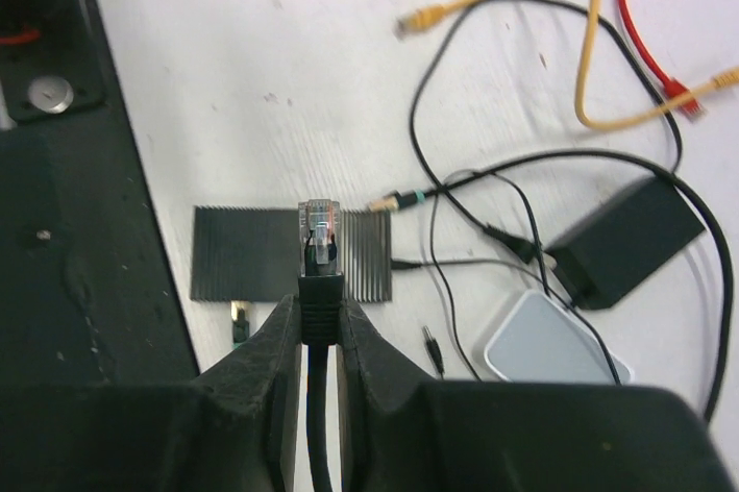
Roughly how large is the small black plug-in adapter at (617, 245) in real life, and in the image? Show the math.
True span: about 11.1 cm
Edges: (565, 287), (681, 197)
Span in the image = sqrt((681 - 565)^2 + (287 - 197)^2) = 147 px
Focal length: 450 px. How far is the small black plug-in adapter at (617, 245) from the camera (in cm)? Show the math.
Distance from the camera = focal length * true span / span in the image = 450 * 11.1 / 147 = 34.0 cm
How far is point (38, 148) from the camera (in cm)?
33.3
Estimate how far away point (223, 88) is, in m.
0.357
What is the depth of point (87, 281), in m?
0.323
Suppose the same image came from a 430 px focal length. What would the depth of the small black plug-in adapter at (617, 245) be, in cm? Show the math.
Distance from the camera = focal length * true span / span in the image = 430 * 11.1 / 147 = 32.5 cm
